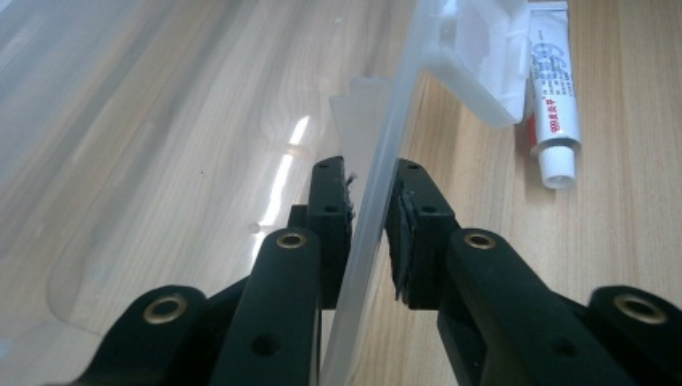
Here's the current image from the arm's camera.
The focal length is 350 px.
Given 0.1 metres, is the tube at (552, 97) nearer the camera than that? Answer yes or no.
no

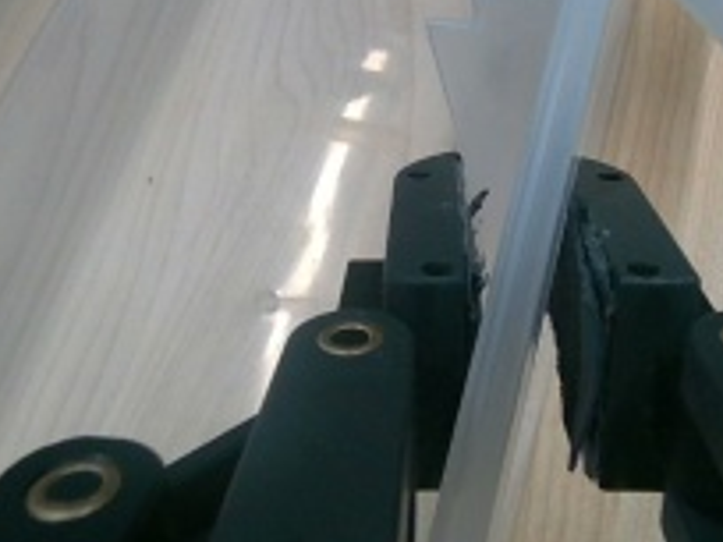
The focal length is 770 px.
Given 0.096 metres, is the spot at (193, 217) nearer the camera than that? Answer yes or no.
no

